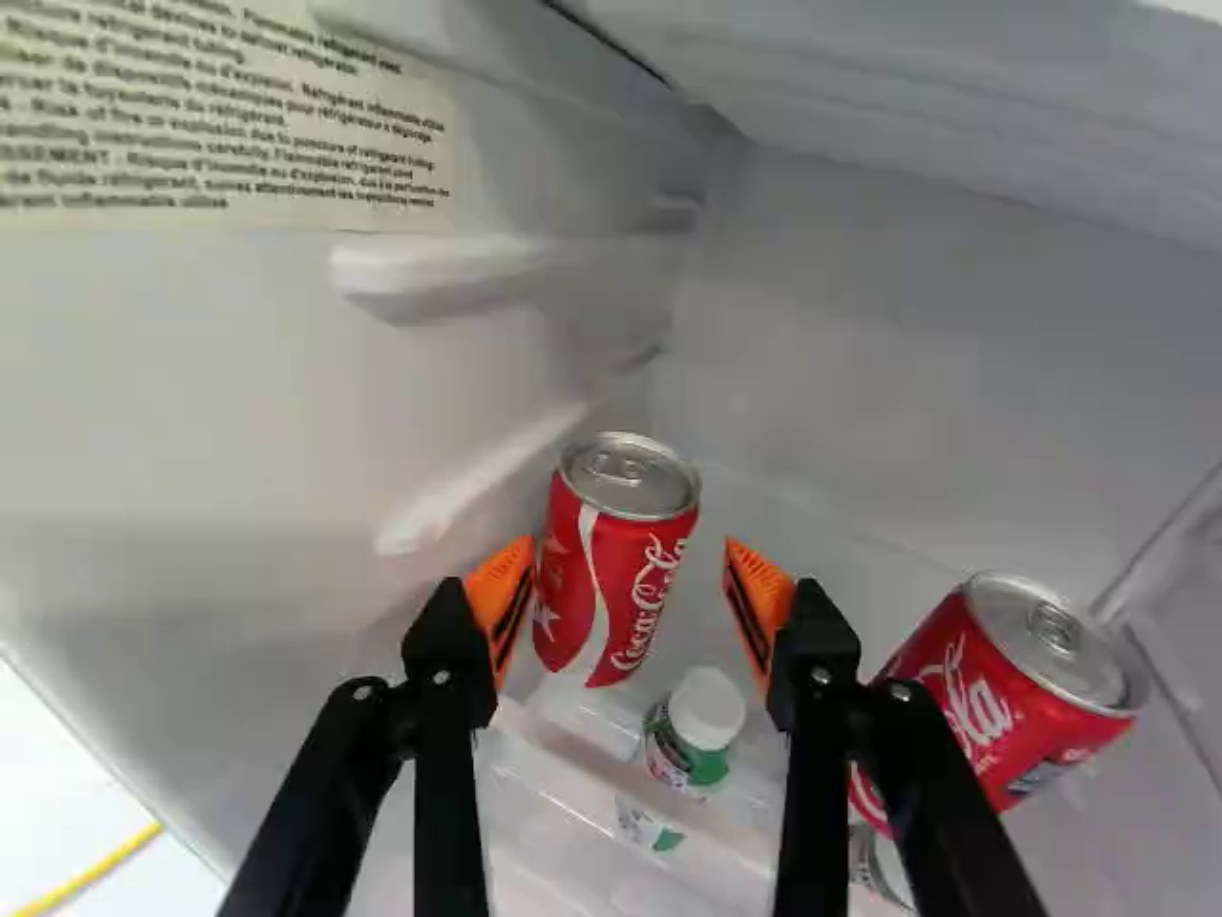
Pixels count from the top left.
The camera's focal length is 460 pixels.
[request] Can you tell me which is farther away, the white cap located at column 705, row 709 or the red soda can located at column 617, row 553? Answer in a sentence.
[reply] The white cap is more distant.
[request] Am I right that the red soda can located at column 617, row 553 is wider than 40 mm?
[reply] Yes.
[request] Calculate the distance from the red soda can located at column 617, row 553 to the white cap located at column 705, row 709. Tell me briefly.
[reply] ~137 mm
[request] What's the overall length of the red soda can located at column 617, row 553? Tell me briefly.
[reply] Looks like 106 mm.
